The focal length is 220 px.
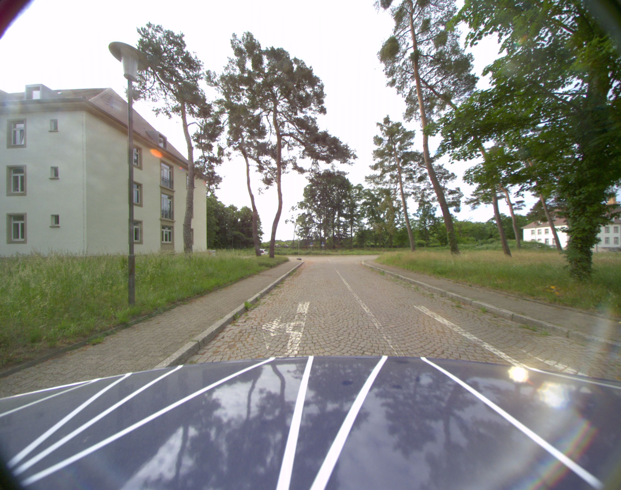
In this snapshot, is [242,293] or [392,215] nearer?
[242,293]

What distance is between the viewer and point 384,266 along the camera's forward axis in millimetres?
18099

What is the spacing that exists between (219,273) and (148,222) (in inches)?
685

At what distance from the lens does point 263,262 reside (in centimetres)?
1777

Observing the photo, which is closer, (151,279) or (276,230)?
(151,279)

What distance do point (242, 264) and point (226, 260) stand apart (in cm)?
89

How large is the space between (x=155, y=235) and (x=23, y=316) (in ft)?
72.3

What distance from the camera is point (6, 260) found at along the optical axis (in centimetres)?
1315

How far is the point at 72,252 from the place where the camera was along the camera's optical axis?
15772 millimetres

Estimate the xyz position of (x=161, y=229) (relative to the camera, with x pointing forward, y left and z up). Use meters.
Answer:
(23.10, 15.91, 1.93)

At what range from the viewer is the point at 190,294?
628cm

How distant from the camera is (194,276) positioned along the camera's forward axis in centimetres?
749

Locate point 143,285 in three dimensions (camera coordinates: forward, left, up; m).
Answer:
(5.01, 3.86, -0.87)

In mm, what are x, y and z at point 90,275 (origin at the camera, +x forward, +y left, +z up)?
(5342, 5414, -699)

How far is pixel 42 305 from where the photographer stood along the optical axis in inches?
140

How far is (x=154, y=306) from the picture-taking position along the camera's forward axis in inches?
195

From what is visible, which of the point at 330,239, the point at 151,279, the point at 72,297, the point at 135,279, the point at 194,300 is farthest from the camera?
the point at 330,239

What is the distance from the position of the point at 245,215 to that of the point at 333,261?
184ft

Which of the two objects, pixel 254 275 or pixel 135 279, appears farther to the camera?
pixel 254 275

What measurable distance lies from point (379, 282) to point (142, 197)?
2280cm

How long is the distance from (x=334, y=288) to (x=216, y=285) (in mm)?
4520

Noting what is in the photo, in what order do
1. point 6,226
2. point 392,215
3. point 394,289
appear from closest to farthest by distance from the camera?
point 394,289, point 6,226, point 392,215

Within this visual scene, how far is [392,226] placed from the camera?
1291 inches
